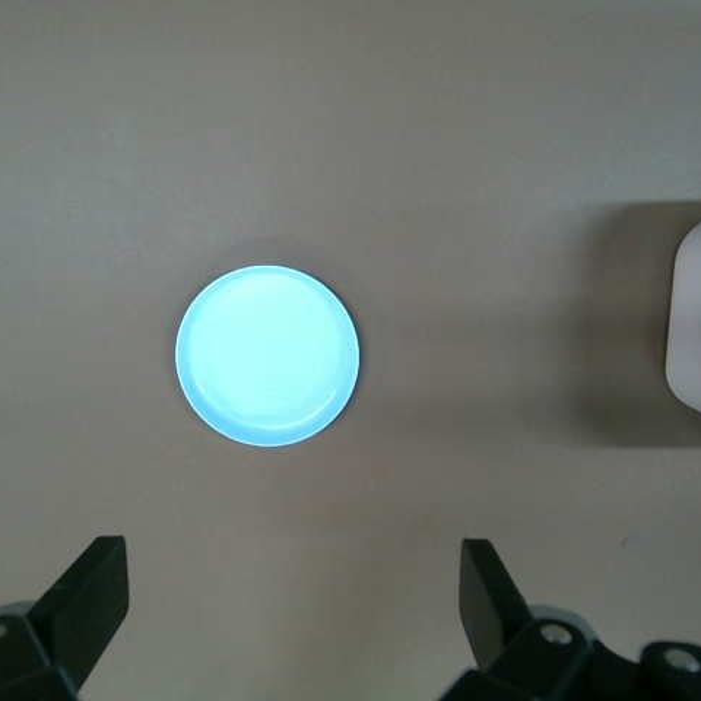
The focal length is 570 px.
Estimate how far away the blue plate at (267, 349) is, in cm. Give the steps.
Actual size ~ 18.7 cm
Edges: (175, 356), (358, 356)
Size in pixels = 358 - 175 = 183 px
Depth = focal length * actual size / size in pixels = 570 * 18.7 / 183 = 58.2 cm
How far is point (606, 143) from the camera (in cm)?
55.9
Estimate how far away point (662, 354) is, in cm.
59.3
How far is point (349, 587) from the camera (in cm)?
63.6
